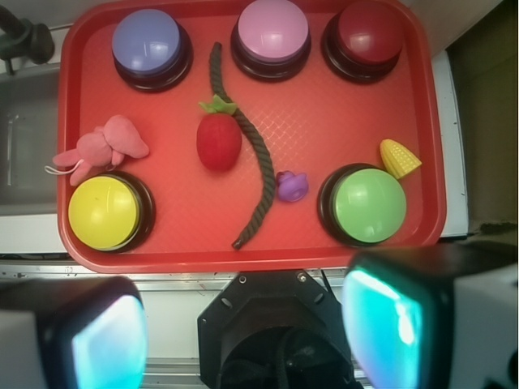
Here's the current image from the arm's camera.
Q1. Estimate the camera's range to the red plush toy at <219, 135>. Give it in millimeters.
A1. 255 millimeters

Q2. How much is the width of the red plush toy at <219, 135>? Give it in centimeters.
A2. 4.3 centimeters

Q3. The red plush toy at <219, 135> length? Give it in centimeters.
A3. 7.2 centimeters

